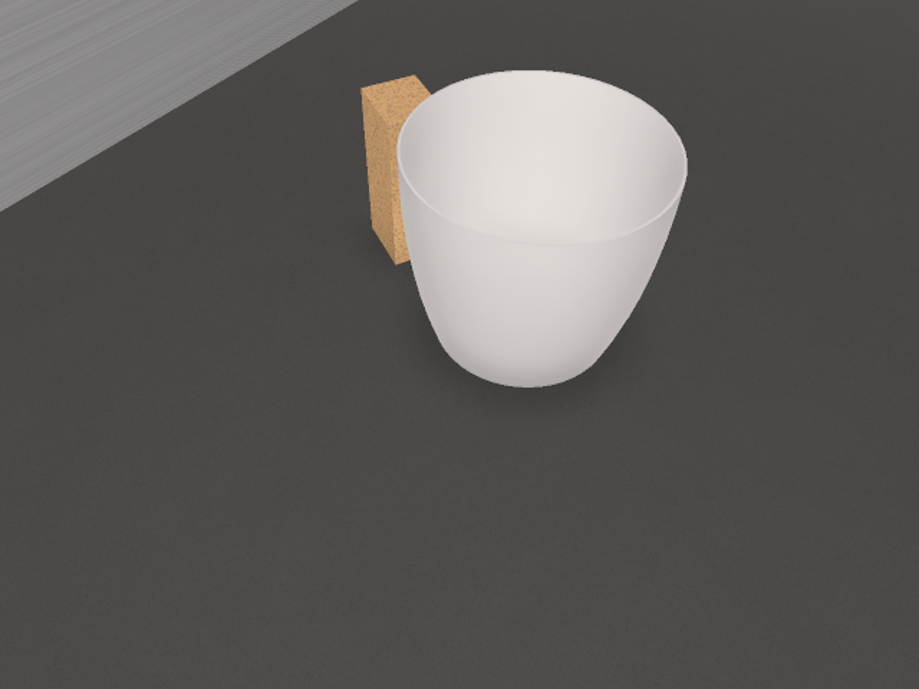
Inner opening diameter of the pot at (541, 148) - 202 mm
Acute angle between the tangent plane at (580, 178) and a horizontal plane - 83°
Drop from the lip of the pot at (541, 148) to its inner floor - 172 mm
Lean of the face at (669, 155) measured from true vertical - 1°
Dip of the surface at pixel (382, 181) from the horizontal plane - 90°
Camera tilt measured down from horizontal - 49°
